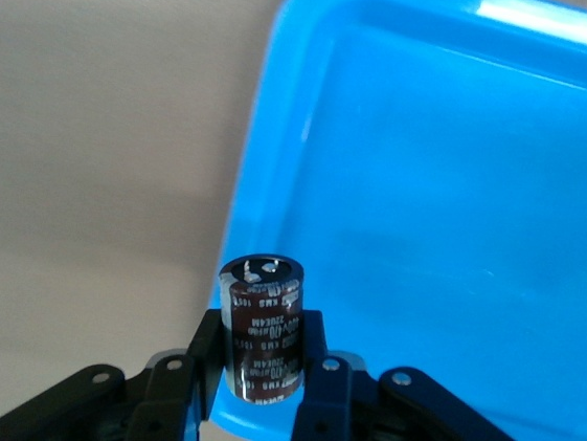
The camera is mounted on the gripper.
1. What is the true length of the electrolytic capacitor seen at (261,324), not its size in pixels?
5.2 centimeters
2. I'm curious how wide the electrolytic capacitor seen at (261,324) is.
2.7 centimeters
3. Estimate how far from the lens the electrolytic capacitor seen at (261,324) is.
13.4 centimeters
